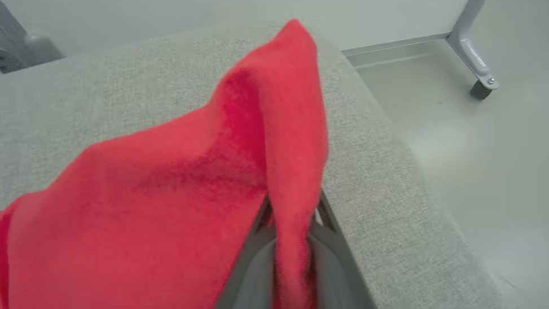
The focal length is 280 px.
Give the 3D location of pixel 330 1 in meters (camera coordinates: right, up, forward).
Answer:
(0.123, 0.335, 0.617)

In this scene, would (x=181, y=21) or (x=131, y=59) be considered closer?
(x=131, y=59)

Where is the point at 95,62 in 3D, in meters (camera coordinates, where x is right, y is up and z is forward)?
(-0.171, 0.088, 0.271)

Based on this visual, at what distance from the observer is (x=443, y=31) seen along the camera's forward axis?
0.797m

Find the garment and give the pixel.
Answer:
(160, 215)

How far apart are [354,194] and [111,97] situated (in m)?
0.219

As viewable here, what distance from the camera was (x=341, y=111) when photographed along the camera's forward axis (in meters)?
0.252

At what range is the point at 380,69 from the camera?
0.819m

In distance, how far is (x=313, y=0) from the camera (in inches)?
23.77

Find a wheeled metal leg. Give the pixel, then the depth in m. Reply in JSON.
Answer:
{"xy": [473, 62], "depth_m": 0.761}

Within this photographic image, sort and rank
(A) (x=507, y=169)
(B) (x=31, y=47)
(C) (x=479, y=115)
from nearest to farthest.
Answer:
1. (B) (x=31, y=47)
2. (A) (x=507, y=169)
3. (C) (x=479, y=115)

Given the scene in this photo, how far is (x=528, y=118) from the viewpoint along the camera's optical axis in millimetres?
727

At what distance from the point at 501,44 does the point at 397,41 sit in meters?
0.372

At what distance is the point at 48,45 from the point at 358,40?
2.227 feet

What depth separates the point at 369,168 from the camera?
0.721 ft

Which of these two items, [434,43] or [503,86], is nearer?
[503,86]

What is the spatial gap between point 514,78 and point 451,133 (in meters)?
0.308

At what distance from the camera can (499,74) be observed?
825mm

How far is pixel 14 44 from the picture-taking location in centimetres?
49.4
